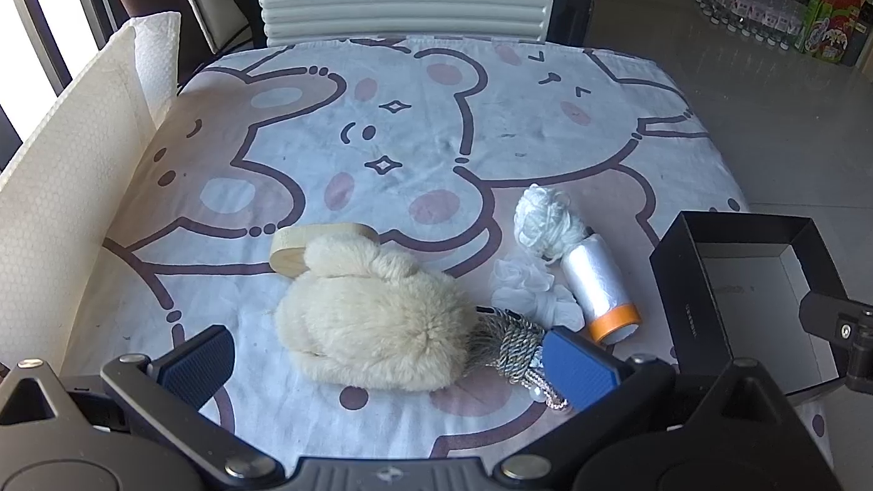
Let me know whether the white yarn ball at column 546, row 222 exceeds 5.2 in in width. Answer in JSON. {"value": false}
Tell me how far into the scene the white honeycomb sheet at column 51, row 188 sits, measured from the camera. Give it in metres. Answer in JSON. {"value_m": 0.346}
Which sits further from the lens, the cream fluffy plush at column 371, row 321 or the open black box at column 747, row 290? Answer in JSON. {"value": "open black box"}
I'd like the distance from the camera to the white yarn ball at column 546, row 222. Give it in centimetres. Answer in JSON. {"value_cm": 36.8}
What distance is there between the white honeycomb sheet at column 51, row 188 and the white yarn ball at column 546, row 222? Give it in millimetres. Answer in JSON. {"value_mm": 440}
